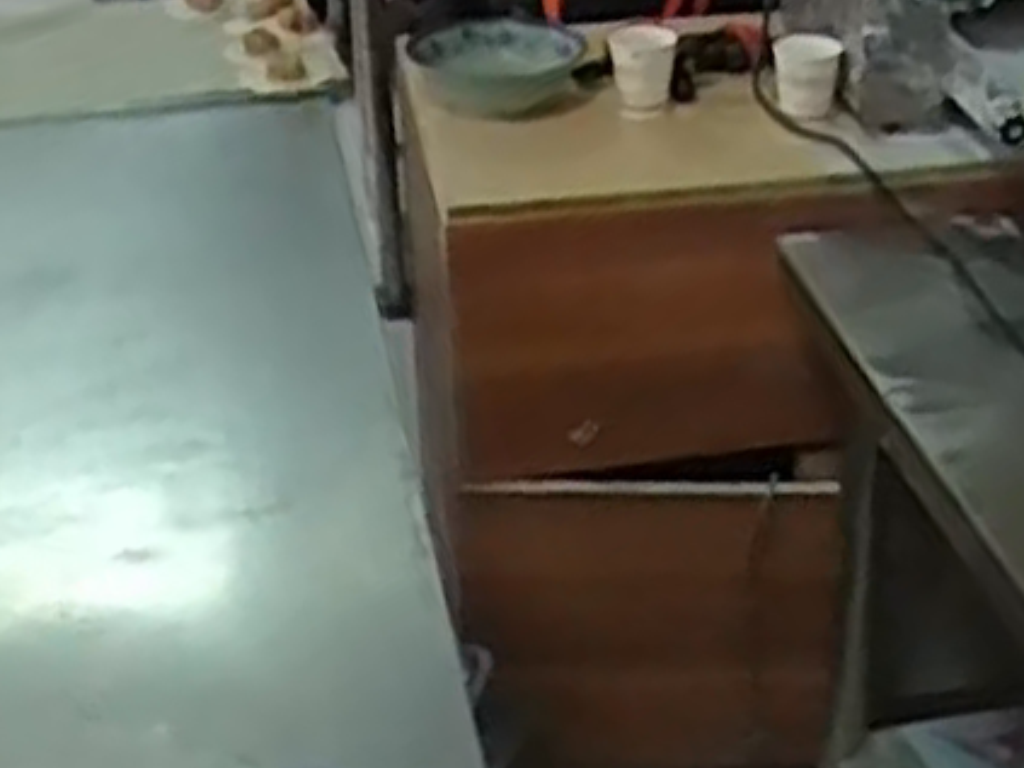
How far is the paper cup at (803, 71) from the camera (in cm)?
189.0
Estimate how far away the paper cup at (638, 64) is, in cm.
192.7
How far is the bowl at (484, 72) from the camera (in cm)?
194.7
